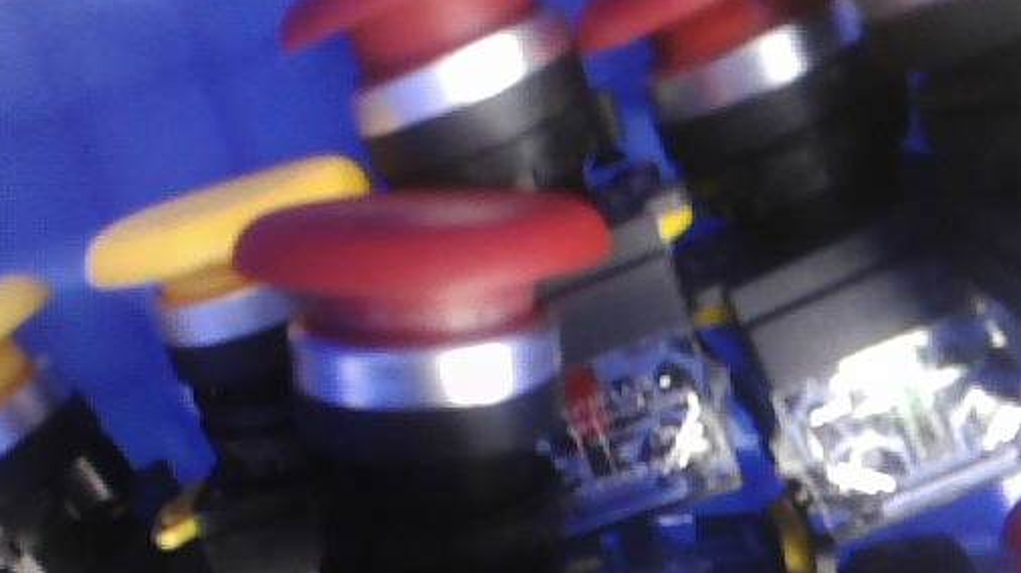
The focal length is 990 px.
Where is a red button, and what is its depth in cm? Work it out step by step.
Location: (402, 267)
Endpoints: (243, 272), (592, 262)
Apparent size = √((592 − 243)² + (272 − 262)²) = 349 px
Physical size ≈ 3.3 cm
Depth = focal length × physical size / apparent size = 990 × 3.3 / 349 = 9.4 cm
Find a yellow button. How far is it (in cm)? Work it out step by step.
Location: (182, 237)
Endpoints: (87, 271), (364, 175)
Apparent size = √((364 − 87)² + (271 − 175)²) = 293 px
Physical size ≈ 3.5 cm
Depth = focal length × physical size / apparent size = 990 × 3.5 / 293 = 11.8 cm
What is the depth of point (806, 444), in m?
0.125
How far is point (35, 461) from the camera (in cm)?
12.0
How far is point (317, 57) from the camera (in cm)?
14.0
